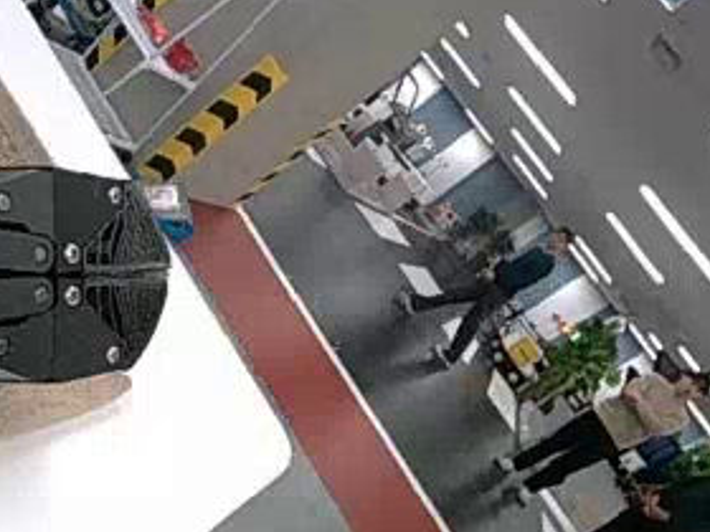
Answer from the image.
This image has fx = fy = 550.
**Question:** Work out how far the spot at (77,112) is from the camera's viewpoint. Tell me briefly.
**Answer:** From where the picture was taken, the spot at (77,112) is about 0.61 meters away.

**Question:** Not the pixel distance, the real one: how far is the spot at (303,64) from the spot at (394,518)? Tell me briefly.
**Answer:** As the crow flies, the spot at (303,64) to the spot at (394,518) is 2.09 meters.

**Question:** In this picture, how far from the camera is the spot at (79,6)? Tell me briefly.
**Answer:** Along the camera's viewing axis, the spot at (79,6) is 2.58 meters out.

